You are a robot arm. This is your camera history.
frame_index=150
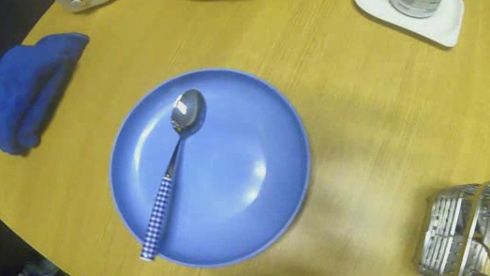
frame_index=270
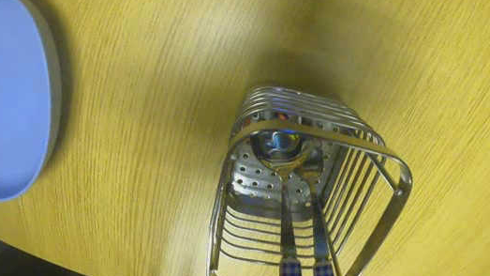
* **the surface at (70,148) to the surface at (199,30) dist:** 14cm
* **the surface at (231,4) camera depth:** 18cm
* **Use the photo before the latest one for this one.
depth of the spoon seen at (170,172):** 30cm
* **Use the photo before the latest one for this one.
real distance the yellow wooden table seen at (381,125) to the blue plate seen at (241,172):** 15cm
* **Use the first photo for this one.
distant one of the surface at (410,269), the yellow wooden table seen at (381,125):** the yellow wooden table seen at (381,125)
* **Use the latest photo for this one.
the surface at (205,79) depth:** 20cm
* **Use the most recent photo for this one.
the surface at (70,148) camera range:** 23cm
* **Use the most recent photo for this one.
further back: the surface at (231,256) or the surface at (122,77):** the surface at (231,256)
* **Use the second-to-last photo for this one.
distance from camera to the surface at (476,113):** 27cm
